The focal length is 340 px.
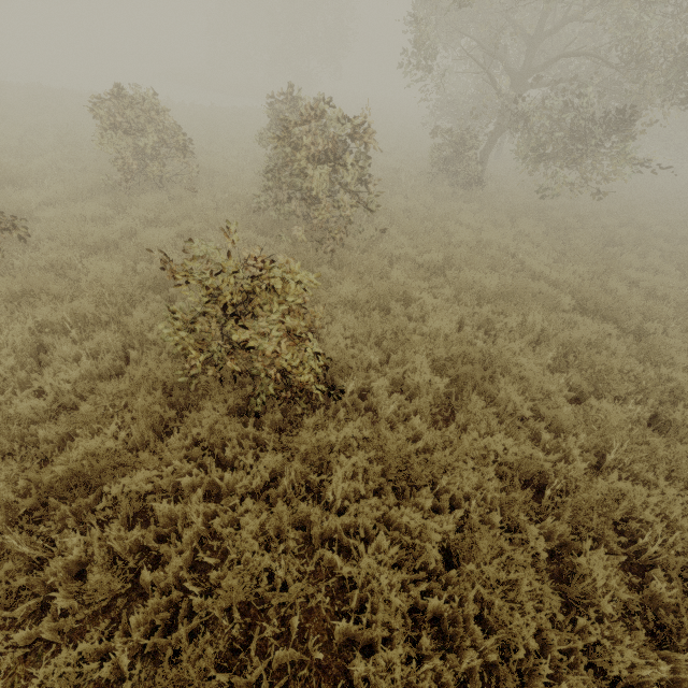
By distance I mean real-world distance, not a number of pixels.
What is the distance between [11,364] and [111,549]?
279 cm

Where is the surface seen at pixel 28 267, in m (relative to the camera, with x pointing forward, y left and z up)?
(6.22, 5.71, 1.39)

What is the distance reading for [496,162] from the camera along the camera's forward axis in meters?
19.9

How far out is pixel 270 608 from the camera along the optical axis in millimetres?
2873

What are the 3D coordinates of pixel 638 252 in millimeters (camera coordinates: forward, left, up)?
(11180, -9555, 2987)

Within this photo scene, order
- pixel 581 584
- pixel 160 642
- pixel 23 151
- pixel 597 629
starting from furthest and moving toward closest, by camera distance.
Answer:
pixel 23 151, pixel 581 584, pixel 597 629, pixel 160 642

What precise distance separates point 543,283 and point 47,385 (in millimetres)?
9312

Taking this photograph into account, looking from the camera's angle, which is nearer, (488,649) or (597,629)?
(488,649)

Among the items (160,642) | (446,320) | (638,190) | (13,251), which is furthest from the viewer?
(638,190)

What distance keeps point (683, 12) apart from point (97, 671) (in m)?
17.2

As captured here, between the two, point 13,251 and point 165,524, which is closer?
point 165,524

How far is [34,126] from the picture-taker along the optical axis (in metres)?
13.6

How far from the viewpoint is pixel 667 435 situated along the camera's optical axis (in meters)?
5.15

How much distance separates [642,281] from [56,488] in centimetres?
1274

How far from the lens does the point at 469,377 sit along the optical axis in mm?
5156

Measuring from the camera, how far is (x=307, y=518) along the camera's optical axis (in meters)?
3.55

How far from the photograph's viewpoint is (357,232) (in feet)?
30.4

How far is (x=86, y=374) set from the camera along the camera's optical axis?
450 cm

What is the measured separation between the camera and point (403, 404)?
5008mm

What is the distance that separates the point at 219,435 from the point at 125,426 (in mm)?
1201

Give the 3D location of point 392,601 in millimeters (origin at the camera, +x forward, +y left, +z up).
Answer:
(2904, -413, -2174)

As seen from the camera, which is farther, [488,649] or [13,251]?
[13,251]
